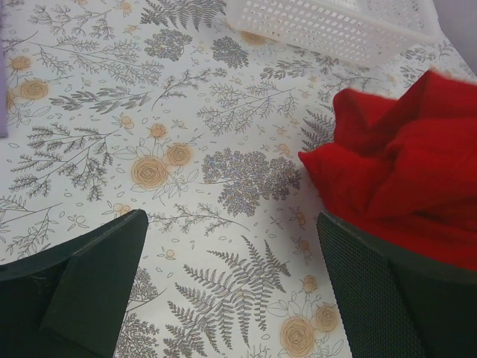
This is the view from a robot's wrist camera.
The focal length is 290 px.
<question>In a horizontally flipped, selfie-style version of this photo, is the basket at (363, 33) on the right or left?</question>
<answer>Left.</answer>
<question>Which side of the frame, left or right, holds the red cloth at (413, 186)?</question>
<answer>Right.</answer>
